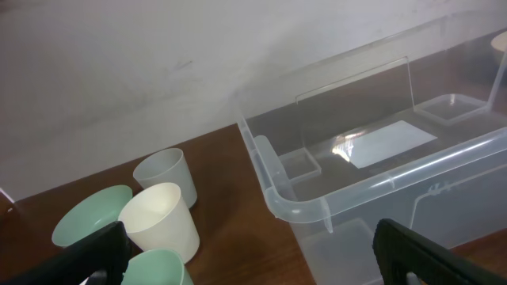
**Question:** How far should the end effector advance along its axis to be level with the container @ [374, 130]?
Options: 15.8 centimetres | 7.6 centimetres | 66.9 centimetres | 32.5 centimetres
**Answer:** 32.5 centimetres

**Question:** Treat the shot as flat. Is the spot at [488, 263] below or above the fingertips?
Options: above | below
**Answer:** below

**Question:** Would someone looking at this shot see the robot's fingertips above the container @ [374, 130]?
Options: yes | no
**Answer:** no

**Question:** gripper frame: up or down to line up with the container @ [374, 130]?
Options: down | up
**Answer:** down

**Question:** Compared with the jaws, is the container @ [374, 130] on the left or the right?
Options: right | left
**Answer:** right

